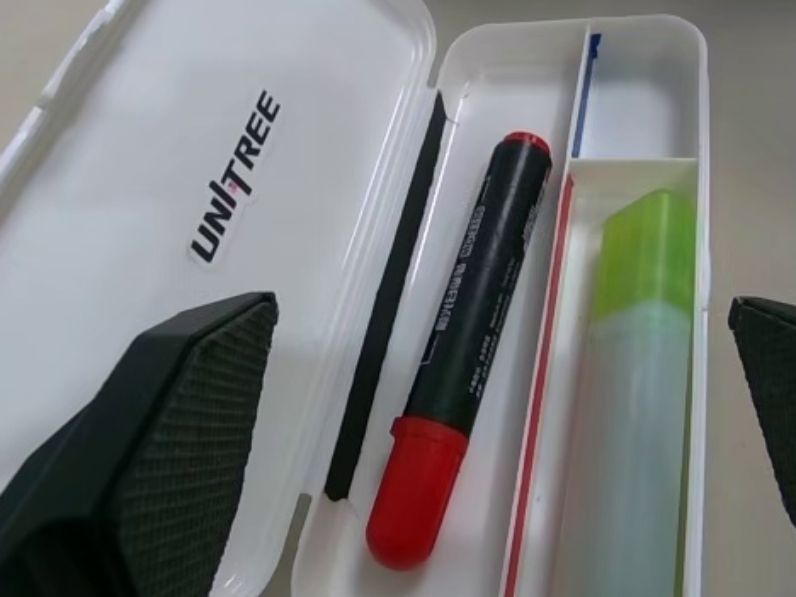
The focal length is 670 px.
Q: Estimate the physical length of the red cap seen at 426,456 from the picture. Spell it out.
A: Three centimetres
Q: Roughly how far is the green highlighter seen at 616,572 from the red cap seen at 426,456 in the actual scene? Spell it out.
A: Four centimetres
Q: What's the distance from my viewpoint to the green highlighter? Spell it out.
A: Twelve centimetres
